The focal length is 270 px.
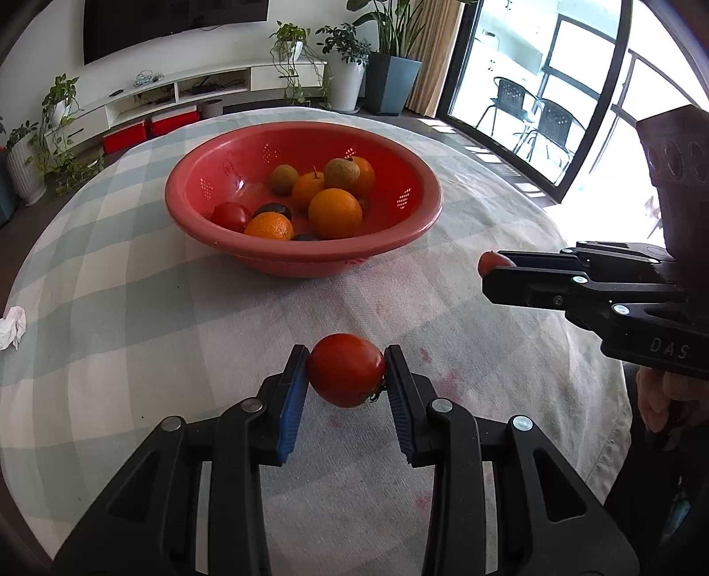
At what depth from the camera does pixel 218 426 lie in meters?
0.065

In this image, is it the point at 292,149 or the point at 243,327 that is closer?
the point at 243,327

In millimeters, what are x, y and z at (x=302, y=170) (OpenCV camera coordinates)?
(-43, -111, 251)

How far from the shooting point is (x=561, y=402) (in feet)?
0.463

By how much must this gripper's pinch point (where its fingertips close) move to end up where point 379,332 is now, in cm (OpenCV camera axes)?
(2.1, -0.4, 3.5)

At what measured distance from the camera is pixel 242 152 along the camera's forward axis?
0.704ft

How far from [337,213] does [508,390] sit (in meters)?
0.169

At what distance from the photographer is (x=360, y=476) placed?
0.364 feet

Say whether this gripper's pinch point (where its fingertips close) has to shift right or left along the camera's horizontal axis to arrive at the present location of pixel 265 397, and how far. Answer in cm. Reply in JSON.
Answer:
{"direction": "left", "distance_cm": 2.7}

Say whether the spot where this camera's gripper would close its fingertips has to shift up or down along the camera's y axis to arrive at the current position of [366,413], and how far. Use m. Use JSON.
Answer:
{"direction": "down", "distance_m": 0.034}

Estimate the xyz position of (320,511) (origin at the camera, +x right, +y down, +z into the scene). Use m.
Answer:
(-0.012, 0.108, 0.096)

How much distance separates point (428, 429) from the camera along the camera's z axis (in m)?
0.070

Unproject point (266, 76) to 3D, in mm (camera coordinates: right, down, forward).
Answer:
(-513, -1340, 1341)

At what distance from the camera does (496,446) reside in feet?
0.198

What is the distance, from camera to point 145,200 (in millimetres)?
216

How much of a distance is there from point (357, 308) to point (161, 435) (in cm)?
13.6

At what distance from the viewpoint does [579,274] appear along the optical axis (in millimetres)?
90

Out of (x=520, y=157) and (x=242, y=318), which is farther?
(x=520, y=157)

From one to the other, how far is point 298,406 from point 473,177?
14.74 inches

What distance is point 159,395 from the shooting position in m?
0.116

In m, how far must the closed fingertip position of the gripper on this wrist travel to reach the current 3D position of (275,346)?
0.044

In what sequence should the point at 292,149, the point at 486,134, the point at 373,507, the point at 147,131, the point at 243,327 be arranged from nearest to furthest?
1. the point at 373,507
2. the point at 243,327
3. the point at 292,149
4. the point at 147,131
5. the point at 486,134

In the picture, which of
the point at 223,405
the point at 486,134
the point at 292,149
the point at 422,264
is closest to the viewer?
the point at 223,405

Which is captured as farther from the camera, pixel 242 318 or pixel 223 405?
pixel 242 318

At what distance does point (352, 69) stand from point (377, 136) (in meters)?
1.888

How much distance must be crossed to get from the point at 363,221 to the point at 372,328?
0.098 meters

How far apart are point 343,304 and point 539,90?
2555 millimetres
